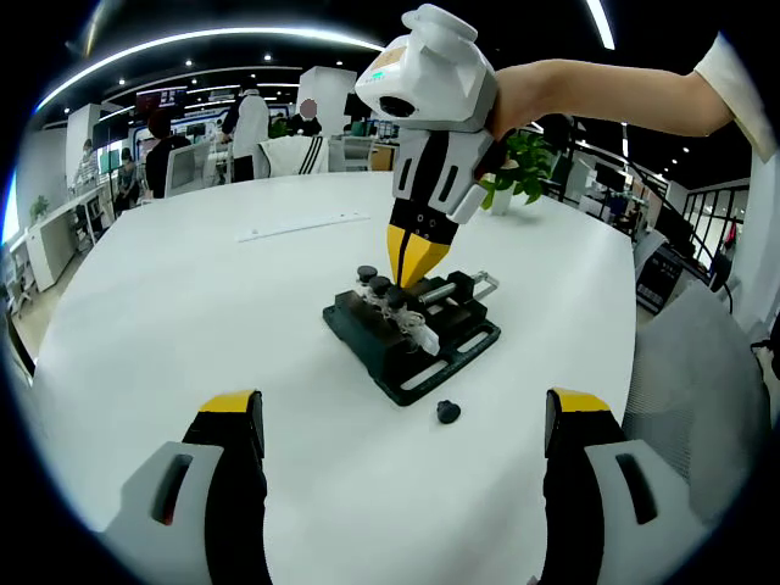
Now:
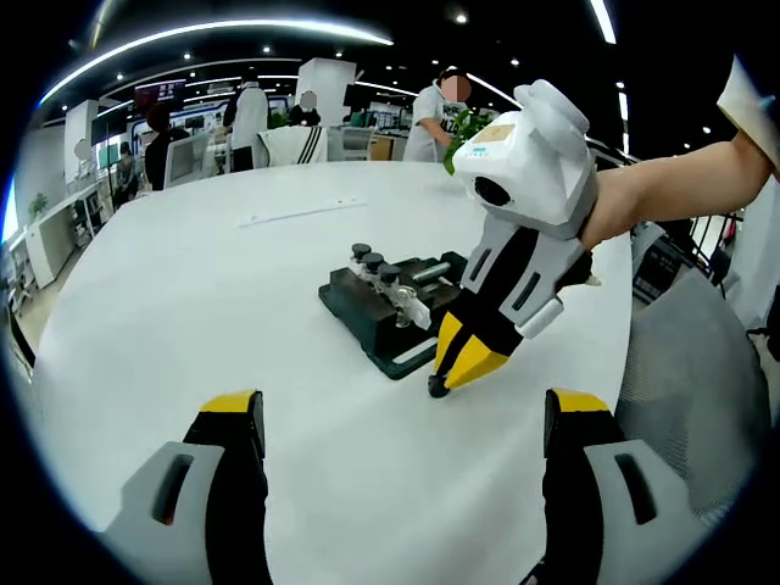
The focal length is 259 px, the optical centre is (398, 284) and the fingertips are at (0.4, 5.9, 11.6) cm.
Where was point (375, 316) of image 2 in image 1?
[383, 342]
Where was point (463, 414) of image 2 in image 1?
[468, 435]
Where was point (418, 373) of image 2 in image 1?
[426, 399]
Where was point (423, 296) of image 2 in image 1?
[431, 321]
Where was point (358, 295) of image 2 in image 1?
[365, 319]
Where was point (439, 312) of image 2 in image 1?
[447, 335]
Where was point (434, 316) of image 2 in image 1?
[443, 340]
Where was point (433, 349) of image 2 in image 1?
[441, 373]
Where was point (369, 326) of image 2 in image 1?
[377, 351]
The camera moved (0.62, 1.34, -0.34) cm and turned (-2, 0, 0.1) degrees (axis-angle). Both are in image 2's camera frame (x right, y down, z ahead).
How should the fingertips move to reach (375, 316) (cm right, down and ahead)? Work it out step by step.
In image 1: (383, 342)
Lens distortion: small
Corrected for the turn = (383, 342) rotated by (2, 0, -0.1) degrees = (383, 333)
Disparity in y = 333 − 316 = 17 px
Pixels from centre = 333 − 284 = 49 px
Depth = (focal length × move down − pixels from centre × move ahead) ÷ disparity = (259 × 1.34 − 49 × (-0.34)) ÷ 17 = (347.06 − (-16.66)) ÷ 17 = 363.72 ÷ 17 = 21.4 cm
Right of the camera = (x − centre x) × depth ÷ focal length = (375 − 398) × 21.4 ÷ 259 = -1.9 cm
Down from the camera = (y − centre y) × depth ÷ focal length = (316 − 284) × 21.4 ÷ 259 = 2.6 cm
Offset = (right, down, depth) − fingertips = (-1.9, 2.6, 21.4) − (0.4, 5.9, 11.6) = (-2.3, -3.3, 9.8) cm
Between the fingers? no
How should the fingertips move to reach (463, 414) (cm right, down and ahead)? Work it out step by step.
In image 1: (468, 435)
Lens distortion: too large to triangulate
Estimated depth ≈ 17.9 cm
Right of the camera ≈ 5.1 cm
Down from the camera ≈ 10.2 cm
Offset = (right, down, depth) − fingertips = (5.1, 10.2, 17.9) − (0.4, 5.9, 11.6) = (4.7, 4.3, 6.3) cm
Between the fingers? no
